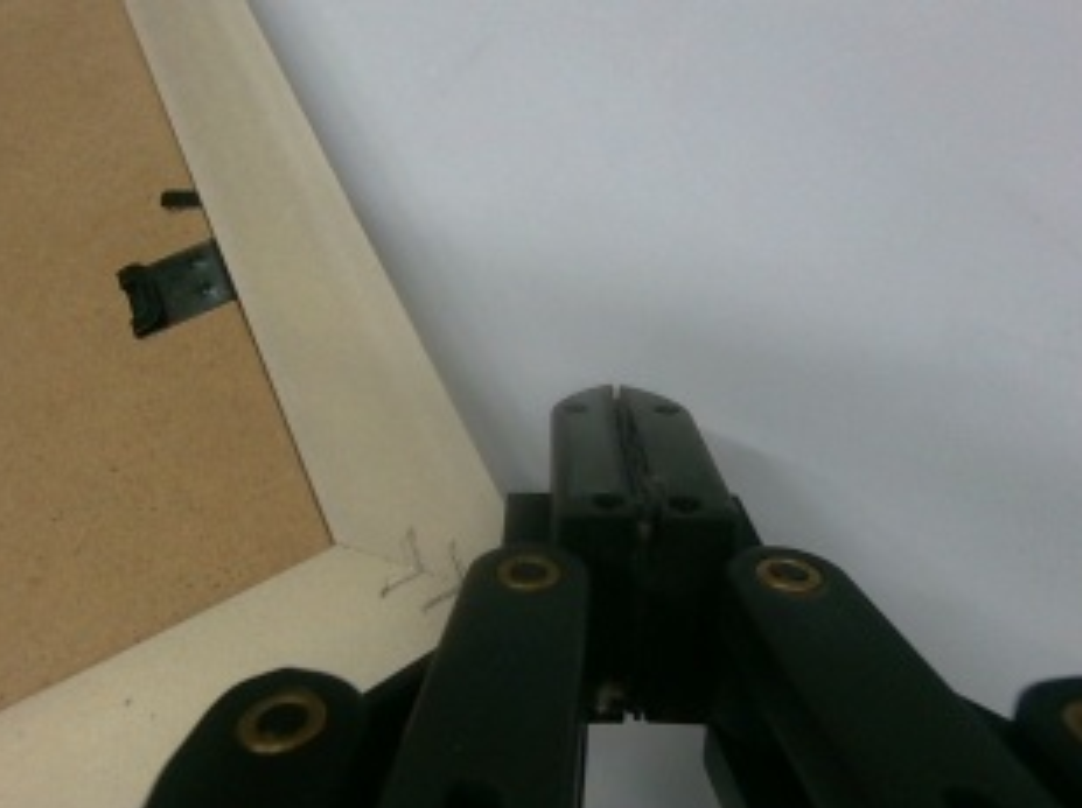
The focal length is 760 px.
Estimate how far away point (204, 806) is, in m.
0.05
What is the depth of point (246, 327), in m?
0.14
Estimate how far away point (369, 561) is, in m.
0.11
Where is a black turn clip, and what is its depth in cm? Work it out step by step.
Location: (173, 288)
Endpoints: (132, 303), (225, 272)
Span in pixels = sqrt((225 - 132)^2 + (303 - 272)^2) = 98 px
Real span: about 1.9 cm
Distance = focal length * real span / span in pixels = 760 * 1.9 / 98 = 14.7 cm
